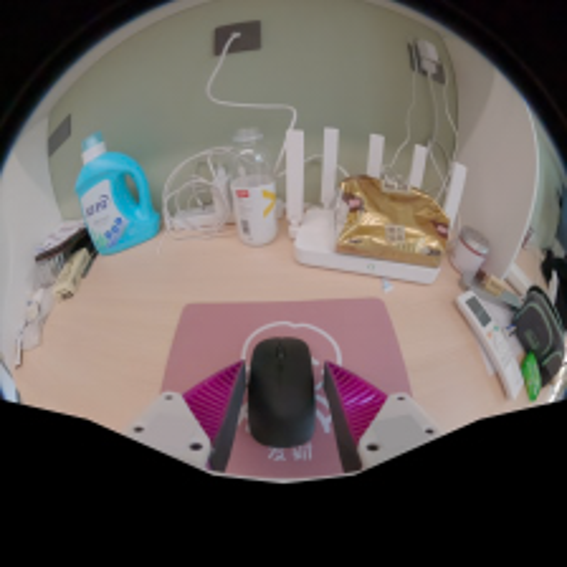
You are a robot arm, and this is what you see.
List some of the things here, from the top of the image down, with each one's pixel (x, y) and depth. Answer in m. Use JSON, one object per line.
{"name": "clear plastic bottle", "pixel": [251, 175], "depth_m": 0.281}
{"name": "white cable", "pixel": [178, 224], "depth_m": 0.401}
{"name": "gold foil snack bag", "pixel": [408, 226], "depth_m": 0.250}
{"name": "white wifi router", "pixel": [315, 231], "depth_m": 0.330}
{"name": "pink mouse pad", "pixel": [358, 335], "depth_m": 0.235}
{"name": "black computer mouse", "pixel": [282, 413], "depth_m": 0.141}

